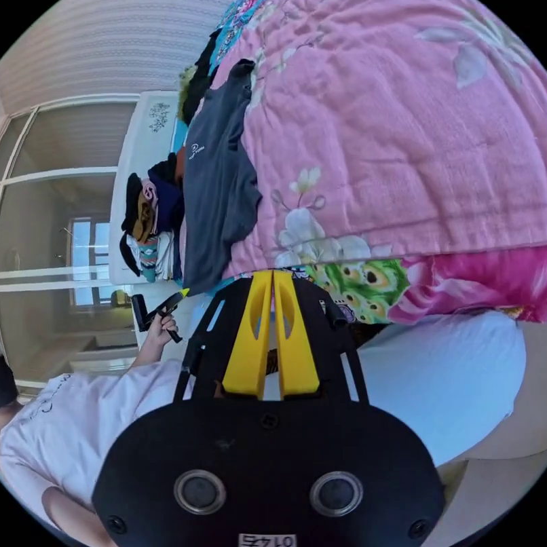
> Find the depth of point (397, 209).
12.9 cm
> What's the depth of point (360, 239) in this frame?
16.9 cm
> How far does point (147, 148) lie from the point of view of this shot?
129.0 cm
> Is point (292, 165) in front of point (178, 123), as seen from the camera? Write 1 for yes and 0 for no.
1
> Can you tell how far point (296, 178) is from the camera?
21.2 cm
> What distance separates point (393, 296) from the camera?
17.2 cm
